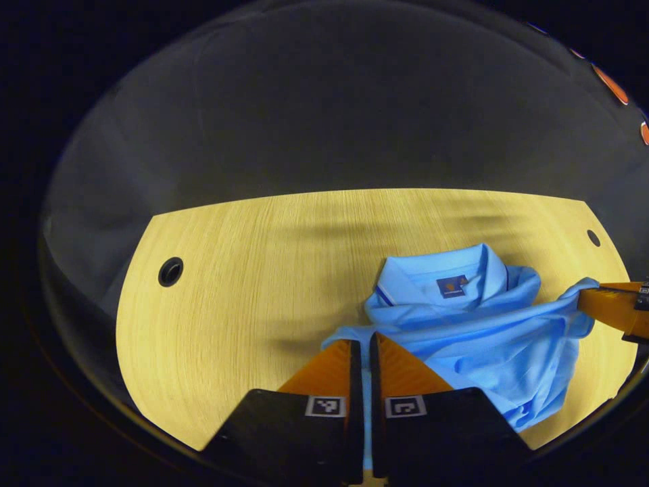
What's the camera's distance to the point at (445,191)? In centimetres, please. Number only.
29.7
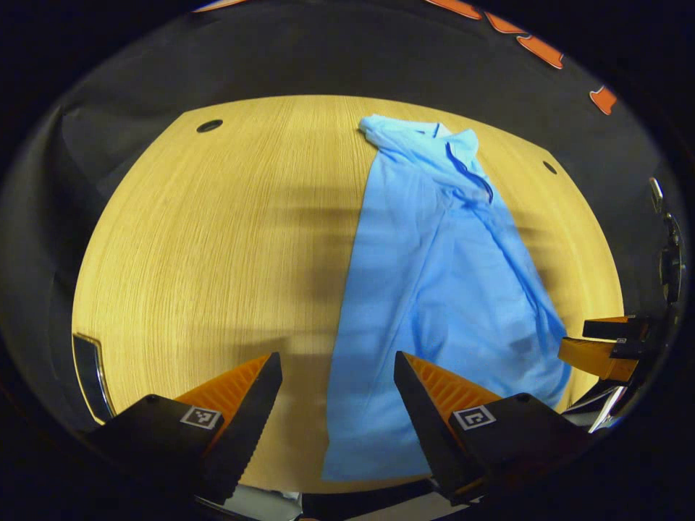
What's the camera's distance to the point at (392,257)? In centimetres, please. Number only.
24.3
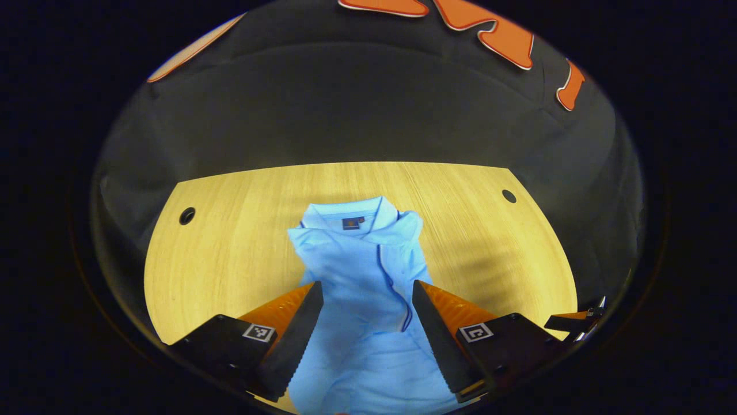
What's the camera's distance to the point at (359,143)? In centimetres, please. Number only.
36.3
